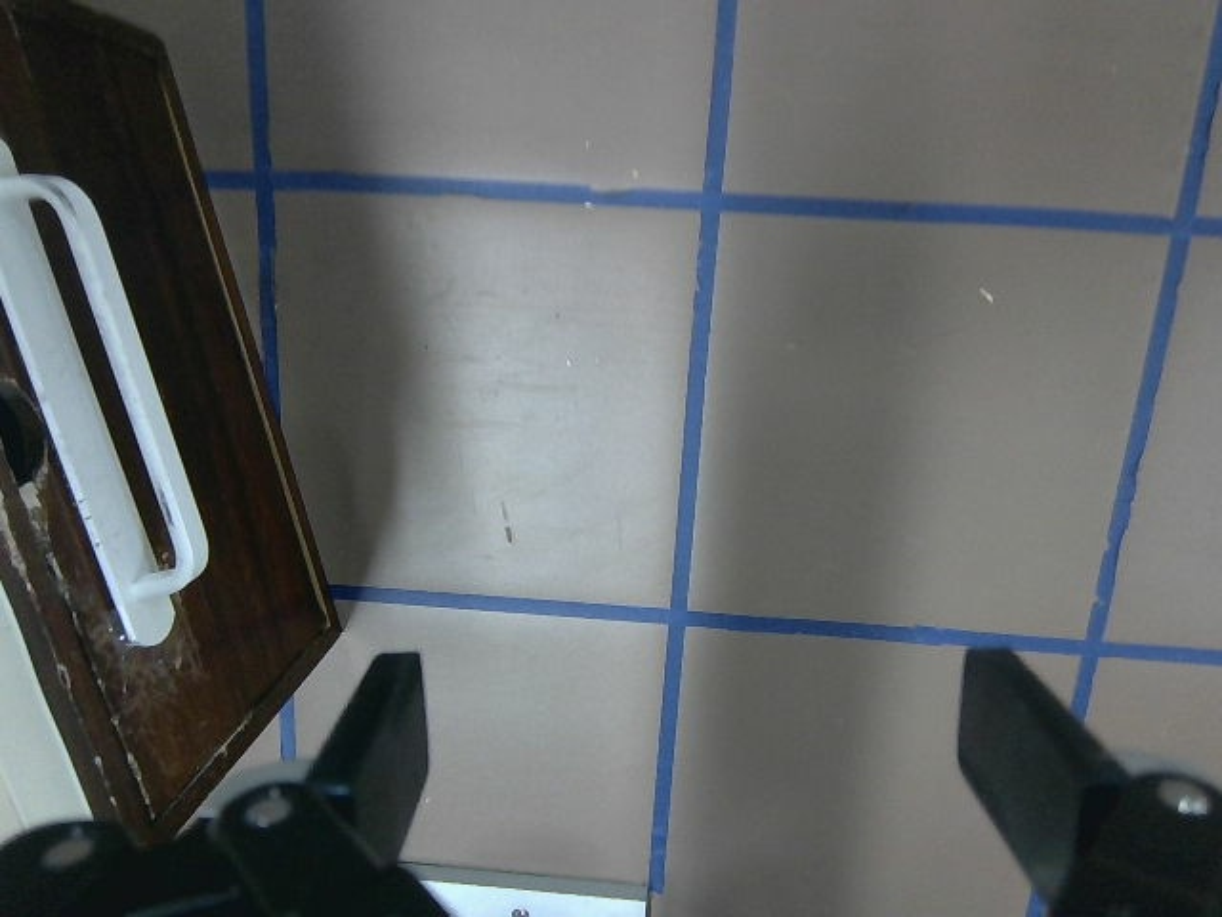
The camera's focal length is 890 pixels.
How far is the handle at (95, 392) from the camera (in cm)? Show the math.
True size ≈ 17.9 cm
Opposite edges: (22, 177), (173, 620)
Apparent size = √((173 − 22)² + (620 − 177)²) = 468 px
Depth = focal length × true size ÷ apparent size = 890 × 17.9 ÷ 468 = 34.0 cm
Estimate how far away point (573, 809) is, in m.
0.557
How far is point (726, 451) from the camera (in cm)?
49.4
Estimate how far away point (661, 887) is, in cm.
56.9
